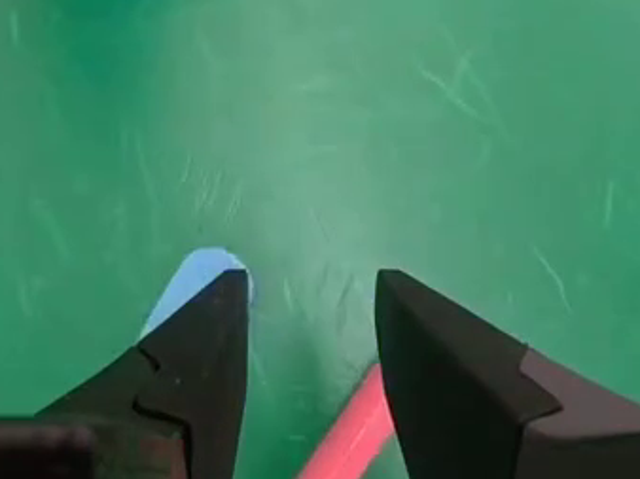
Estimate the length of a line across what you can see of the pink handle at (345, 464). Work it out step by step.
Actual size: about 1.2 cm
Edge pixels: (318, 445), (361, 475)
Size in pixels = sqrt((361 - 318)^2 + (475 - 445)^2) = 52 px
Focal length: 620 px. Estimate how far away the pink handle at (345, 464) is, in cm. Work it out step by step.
Depth = focal length * actual size / size in pixels = 620 * 1.2 / 52 = 14.3 cm
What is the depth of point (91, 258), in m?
0.161
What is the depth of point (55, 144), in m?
0.171
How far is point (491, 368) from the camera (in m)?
0.069
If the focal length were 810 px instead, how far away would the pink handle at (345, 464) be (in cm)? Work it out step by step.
Depth = focal length * actual size / size in pixels = 810 * 1.2 / 52 = 18.7 cm
